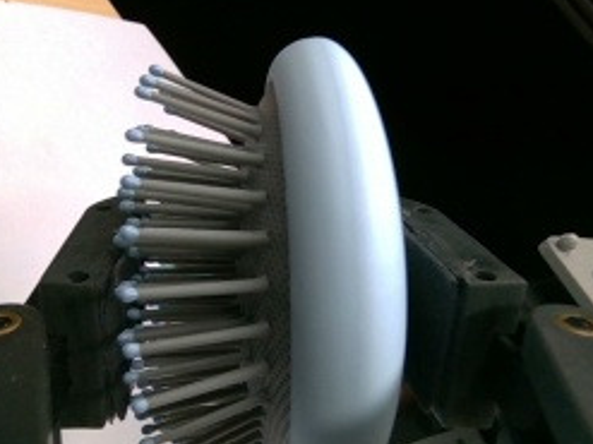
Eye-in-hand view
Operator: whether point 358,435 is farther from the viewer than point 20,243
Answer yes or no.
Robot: No.
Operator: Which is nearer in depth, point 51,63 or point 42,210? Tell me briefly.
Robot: Measured from the camera, the closer of point 51,63 and point 42,210 is point 42,210.
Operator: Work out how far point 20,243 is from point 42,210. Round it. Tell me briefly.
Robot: Between point 20,243 and point 42,210, the distance is 4 cm.
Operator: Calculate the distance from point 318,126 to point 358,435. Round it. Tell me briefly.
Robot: The segment joining point 318,126 and point 358,435 has a length of 5 cm.
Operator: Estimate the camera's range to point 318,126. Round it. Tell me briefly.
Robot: Relative to the camera, point 318,126 sits at a depth of 8 cm.
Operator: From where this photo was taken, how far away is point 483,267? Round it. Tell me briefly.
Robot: Seen from the camera, point 483,267 lies at a depth of 9 cm.
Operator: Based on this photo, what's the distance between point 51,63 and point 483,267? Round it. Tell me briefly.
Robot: The actual distance between point 51,63 and point 483,267 is close to 44 cm.
